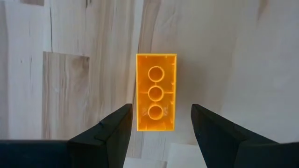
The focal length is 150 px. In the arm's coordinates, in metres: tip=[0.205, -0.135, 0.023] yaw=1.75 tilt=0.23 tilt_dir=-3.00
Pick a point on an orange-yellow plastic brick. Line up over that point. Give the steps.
Orange-yellow plastic brick: at (156, 91)
Where the gripper would land: (163, 107)
Error right in the picture ≈ -0.005 m
Error up in the picture ≈ 0.012 m
Picture right, in the arm's axes = (cos(yaw), sin(yaw)) = (cos(1.75), sin(1.75)) = (-0.178, 0.984)
Picture up, in the arm's axes = (-sin(yaw), cos(yaw)) = (-0.984, -0.178)
Move = error right × picture right + error up × picture up = -0.005 × (-0.178, 0.984) + 0.012 × (-0.984, -0.178) = (-0.011, -0.007) m
Goal = tip + move = (0.205, -0.135) + (-0.011, -0.007) = (0.194, -0.142) m
Distance to move = √((-0.011)² + (-0.007)²) = 0.013 m
Lined up before moving (within 0.02 m)? 0.013 < 0.02, so yes
